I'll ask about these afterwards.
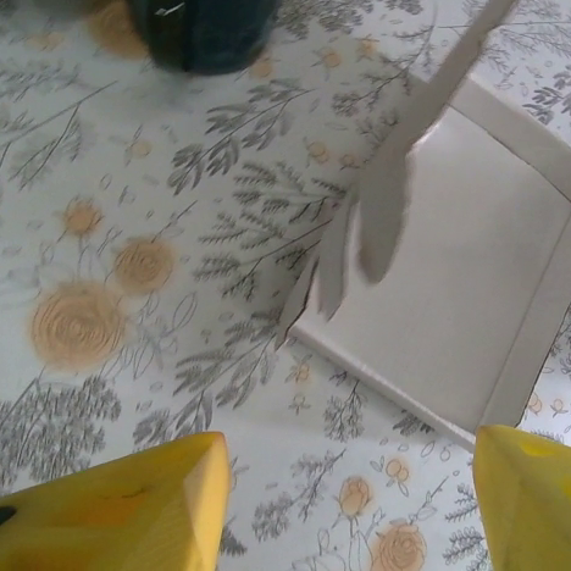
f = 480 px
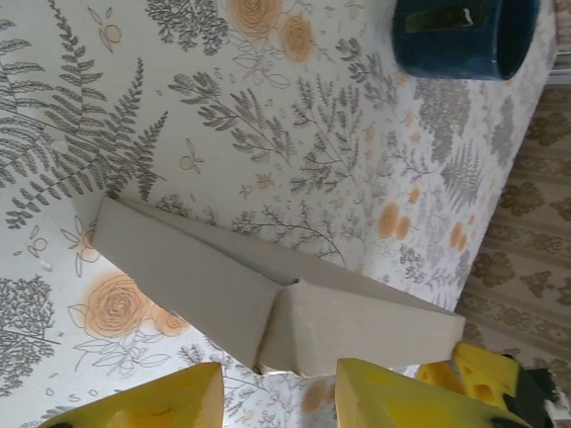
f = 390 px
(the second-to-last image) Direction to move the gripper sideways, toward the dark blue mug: left.
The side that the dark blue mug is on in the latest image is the right.
